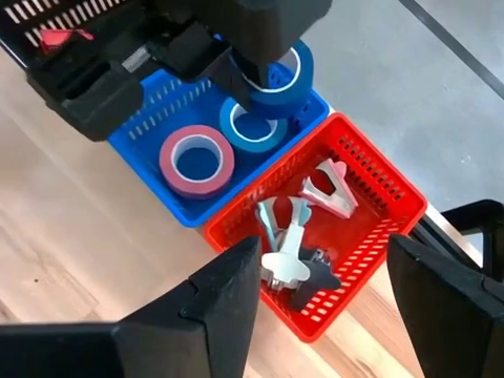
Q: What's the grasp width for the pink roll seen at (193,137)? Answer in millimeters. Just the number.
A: 59
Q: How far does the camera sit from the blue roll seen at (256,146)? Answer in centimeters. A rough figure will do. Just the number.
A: 30
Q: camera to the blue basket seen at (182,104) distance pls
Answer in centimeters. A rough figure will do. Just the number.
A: 31
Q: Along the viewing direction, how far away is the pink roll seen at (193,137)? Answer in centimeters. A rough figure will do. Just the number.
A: 29
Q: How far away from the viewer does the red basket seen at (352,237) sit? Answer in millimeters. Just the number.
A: 315
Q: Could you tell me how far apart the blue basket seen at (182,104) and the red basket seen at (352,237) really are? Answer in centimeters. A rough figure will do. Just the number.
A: 20
